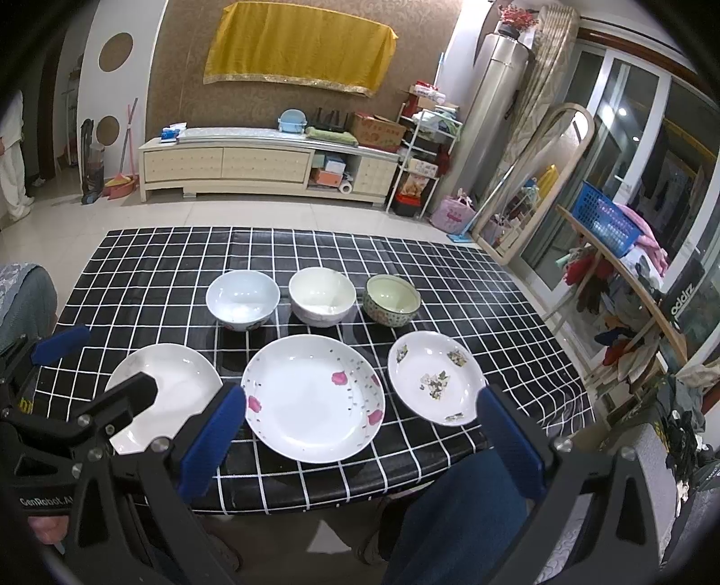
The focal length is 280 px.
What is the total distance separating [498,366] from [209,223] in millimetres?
1440

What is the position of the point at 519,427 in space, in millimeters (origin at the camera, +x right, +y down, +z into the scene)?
(54, 42, 77)

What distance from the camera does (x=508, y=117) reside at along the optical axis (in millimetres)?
1562

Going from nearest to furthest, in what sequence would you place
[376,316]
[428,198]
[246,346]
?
[246,346]
[376,316]
[428,198]

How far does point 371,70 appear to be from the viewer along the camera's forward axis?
1.346m

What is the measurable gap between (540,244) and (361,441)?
2.112 metres

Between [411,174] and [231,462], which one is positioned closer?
[231,462]

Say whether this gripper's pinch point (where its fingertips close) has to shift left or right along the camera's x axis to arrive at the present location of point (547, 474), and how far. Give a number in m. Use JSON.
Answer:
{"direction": "right", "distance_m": 0.056}

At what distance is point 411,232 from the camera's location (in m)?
1.813

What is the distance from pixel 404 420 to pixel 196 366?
29.7cm

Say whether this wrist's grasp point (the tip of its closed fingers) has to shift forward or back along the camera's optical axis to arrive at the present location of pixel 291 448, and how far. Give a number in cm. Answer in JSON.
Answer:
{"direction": "forward", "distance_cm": 15.6}

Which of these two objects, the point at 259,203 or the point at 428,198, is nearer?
the point at 259,203

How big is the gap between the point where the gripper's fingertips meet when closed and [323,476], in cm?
23.1

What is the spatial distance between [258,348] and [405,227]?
164.4 centimetres

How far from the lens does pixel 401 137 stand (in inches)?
63.72

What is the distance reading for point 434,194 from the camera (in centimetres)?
192.9

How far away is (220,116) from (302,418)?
1.950 meters

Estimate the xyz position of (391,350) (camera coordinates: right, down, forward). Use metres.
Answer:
(0.045, 0.069, 0.413)

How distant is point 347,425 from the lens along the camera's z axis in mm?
334

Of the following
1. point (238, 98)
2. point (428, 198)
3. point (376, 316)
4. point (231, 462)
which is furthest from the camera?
point (428, 198)

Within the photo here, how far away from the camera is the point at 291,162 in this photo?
4.891 feet

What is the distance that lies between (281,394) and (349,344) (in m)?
0.144

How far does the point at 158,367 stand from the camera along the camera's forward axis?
0.297 metres

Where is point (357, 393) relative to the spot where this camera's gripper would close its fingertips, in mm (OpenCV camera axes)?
(-7, 87, 243)

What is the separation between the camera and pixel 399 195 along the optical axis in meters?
1.843

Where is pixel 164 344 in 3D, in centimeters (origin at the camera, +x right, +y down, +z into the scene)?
(-26.8, 5.5, 30.4)

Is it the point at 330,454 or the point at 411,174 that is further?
the point at 411,174
